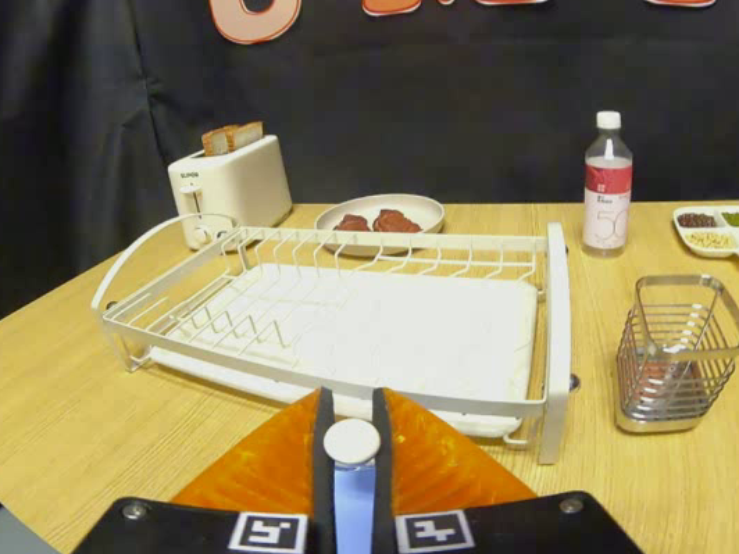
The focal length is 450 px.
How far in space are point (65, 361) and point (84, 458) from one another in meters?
0.18

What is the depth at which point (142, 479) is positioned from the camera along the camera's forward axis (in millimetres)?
286

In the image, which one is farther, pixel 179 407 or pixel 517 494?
pixel 179 407

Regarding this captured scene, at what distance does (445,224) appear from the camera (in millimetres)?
702

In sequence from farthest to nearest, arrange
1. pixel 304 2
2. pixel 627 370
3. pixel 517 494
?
pixel 304 2 → pixel 627 370 → pixel 517 494

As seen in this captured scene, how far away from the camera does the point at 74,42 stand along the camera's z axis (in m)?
0.77

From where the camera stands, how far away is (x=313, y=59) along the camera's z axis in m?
0.80

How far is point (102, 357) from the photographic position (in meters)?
0.44

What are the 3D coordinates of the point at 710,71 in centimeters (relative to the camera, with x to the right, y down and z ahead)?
(59.9, -36.6, 53.8)

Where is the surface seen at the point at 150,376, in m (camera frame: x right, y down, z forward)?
(-0.214, 0.122, 0.409)

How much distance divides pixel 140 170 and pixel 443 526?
1.18 m

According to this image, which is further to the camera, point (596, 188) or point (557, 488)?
point (596, 188)

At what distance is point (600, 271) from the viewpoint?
49.9 cm

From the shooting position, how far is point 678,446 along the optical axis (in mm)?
255

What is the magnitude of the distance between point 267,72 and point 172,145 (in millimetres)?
368

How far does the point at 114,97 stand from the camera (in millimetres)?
910

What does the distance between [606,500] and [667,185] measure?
0.69 meters

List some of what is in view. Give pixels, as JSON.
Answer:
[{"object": "spoon", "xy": [353, 447]}]
